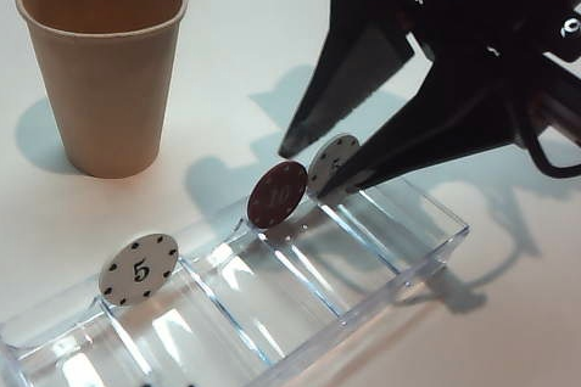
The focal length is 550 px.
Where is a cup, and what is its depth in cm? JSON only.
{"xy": [104, 17], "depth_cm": 28.5}
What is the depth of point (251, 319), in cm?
24.5
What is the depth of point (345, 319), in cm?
23.8
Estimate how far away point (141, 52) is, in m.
0.236
